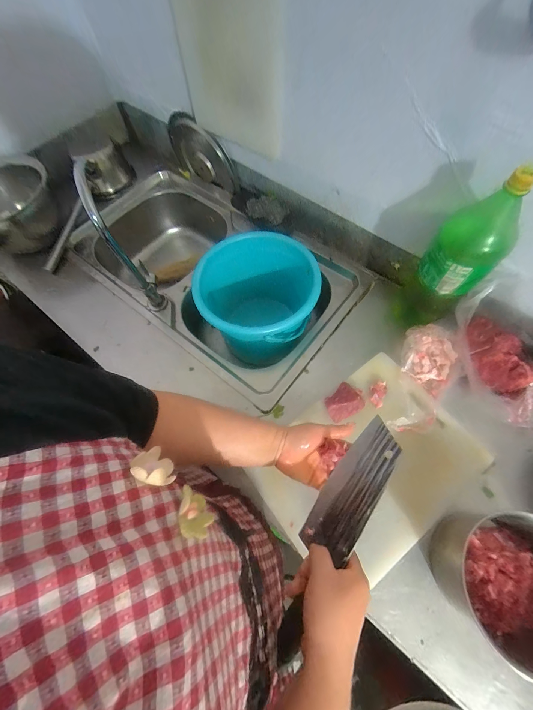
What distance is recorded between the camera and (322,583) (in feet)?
0.964

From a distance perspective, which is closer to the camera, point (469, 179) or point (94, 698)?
point (94, 698)

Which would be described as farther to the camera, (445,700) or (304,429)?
(445,700)

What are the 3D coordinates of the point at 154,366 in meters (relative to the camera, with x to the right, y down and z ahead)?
(-0.257, 0.027, 0.643)

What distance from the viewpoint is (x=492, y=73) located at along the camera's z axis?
36.0 centimetres

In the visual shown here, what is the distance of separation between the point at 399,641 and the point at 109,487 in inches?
20.96

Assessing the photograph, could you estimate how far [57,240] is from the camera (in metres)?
0.785

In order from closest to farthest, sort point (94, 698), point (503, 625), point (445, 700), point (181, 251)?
point (94, 698), point (503, 625), point (445, 700), point (181, 251)

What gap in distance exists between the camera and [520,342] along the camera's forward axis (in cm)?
55.5

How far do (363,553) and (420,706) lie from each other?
34.0cm

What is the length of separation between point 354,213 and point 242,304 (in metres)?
0.372

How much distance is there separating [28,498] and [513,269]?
2.351 ft

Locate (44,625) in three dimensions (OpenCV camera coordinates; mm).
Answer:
(-100, 122, 126)

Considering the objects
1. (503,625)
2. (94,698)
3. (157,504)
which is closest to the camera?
(94,698)

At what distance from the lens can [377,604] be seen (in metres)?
0.450

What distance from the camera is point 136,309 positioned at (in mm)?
705

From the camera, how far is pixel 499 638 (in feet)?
1.346

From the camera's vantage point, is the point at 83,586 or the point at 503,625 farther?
the point at 503,625

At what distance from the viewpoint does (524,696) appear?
39.9 cm

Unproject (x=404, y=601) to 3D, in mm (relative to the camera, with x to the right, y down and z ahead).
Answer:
(223, 400, 453)

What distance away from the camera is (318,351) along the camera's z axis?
0.626 m

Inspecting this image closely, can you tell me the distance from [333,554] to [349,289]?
0.564m

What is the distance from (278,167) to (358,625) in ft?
2.893
